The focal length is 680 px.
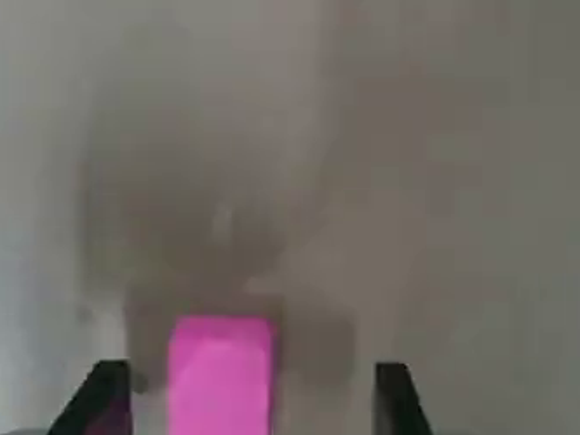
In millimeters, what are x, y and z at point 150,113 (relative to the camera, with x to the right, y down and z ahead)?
(-31, -23, 149)

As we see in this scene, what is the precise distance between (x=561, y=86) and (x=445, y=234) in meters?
0.041

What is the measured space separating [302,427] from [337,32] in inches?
3.79

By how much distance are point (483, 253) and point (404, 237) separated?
18 millimetres

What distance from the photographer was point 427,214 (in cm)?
15.4

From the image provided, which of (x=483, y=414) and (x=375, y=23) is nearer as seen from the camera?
(x=375, y=23)

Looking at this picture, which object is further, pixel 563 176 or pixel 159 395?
pixel 159 395

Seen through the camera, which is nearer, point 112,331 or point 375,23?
point 375,23

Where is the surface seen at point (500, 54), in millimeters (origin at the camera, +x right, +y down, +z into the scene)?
(45, -35, 142)

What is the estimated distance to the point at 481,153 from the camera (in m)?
0.149

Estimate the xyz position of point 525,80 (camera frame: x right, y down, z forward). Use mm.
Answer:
(51, -29, 143)

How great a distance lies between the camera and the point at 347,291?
0.160 metres

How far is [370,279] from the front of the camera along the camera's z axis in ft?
0.521

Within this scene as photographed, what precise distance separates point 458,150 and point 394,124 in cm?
1.6

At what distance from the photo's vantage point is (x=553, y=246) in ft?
0.508

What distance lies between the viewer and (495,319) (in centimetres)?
16.1

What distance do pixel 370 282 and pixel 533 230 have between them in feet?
0.128

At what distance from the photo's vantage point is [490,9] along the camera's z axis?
139 millimetres

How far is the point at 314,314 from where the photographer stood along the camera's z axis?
6.38 inches

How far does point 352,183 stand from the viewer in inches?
5.98

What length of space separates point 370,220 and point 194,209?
40 mm
